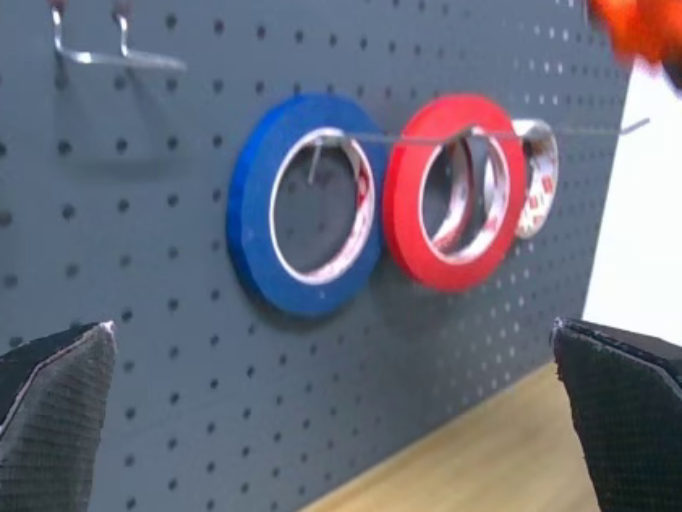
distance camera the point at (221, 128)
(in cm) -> Looks like 30 cm.
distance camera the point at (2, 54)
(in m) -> Close to 0.22 m.
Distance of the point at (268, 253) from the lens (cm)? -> It's about 32 cm away.
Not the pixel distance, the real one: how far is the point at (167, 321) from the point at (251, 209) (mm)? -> roughly 69 mm
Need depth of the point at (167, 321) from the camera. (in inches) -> Around 12 in.
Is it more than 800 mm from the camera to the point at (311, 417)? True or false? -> False
